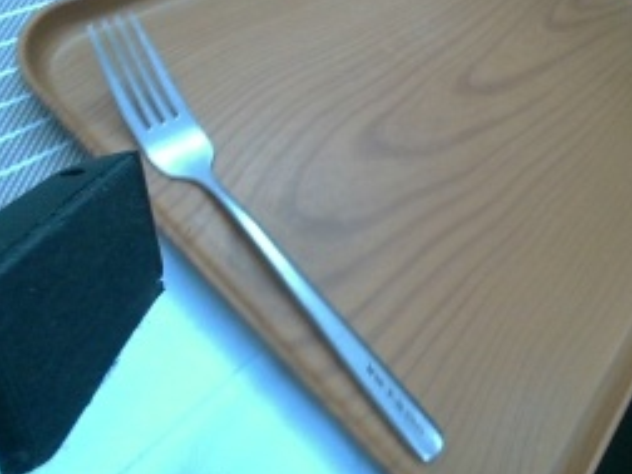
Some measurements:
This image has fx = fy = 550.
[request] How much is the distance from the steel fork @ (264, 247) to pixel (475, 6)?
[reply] 20.6 cm
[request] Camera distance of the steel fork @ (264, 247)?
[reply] 20.1 cm
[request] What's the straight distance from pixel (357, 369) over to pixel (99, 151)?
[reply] 11.9 cm
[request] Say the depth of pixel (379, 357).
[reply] 19.6 cm
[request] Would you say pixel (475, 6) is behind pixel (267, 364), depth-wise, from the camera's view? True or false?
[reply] true
